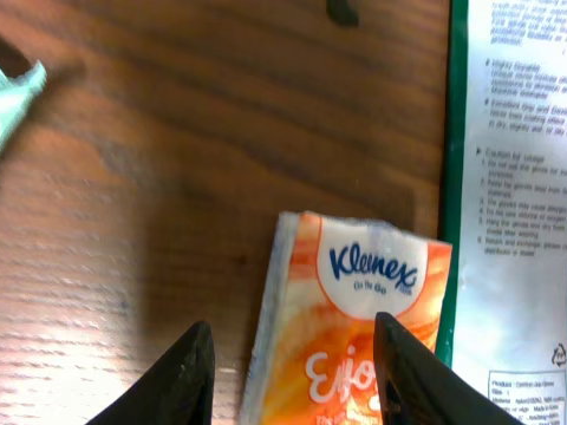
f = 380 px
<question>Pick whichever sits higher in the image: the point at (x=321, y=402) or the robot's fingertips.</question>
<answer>The robot's fingertips.</answer>
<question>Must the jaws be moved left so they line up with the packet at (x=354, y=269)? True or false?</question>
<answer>False.</answer>
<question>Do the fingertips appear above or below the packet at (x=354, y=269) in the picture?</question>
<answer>Below.</answer>
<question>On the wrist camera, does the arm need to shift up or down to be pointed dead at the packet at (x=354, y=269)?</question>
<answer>Up.</answer>
